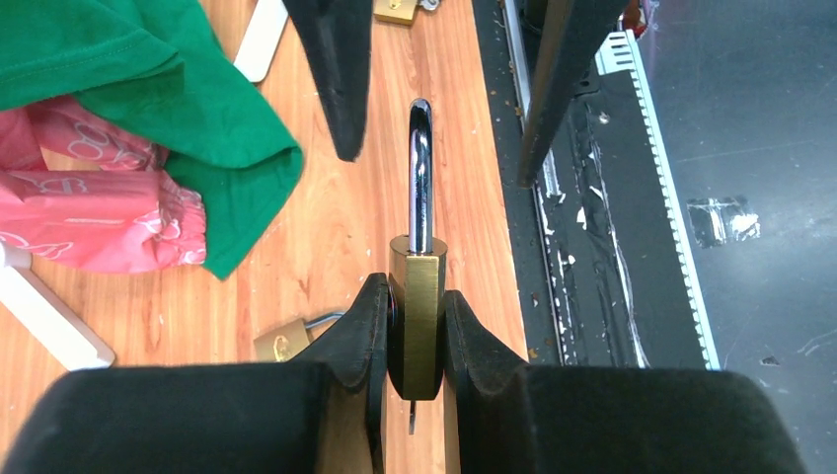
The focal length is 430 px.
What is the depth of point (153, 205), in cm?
34.7
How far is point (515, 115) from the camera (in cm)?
45.5
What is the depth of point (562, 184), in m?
0.42
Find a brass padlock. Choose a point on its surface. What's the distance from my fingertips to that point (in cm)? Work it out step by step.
Where the fingertips would meet: at (424, 294), depth ≈ 14.9 cm
Brass padlock: at (416, 332), depth ≈ 11.0 cm
Forward = object depth − fingertip depth = 11.0 − 14.9 = -3.9 cm
Right of the fingertips ≈ -0.2 cm
Down from the fingertips ≈ 0.5 cm
Straight-line distance = √(forward² + right² + down²) = √((-3.9)² + (-0.2)² + 0.5²) = 3.9 cm
